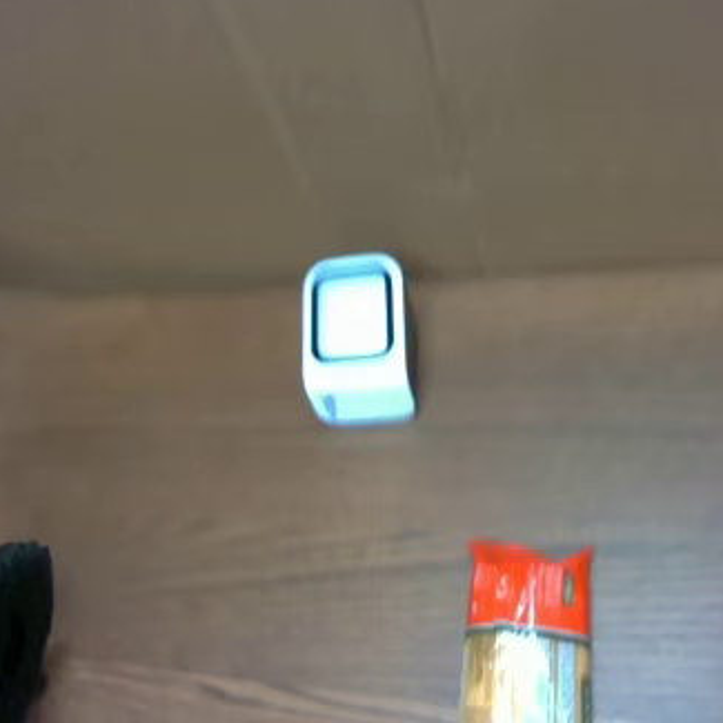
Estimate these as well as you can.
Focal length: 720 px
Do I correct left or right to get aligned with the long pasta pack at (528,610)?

right

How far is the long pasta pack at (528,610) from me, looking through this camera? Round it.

roughly 47 cm

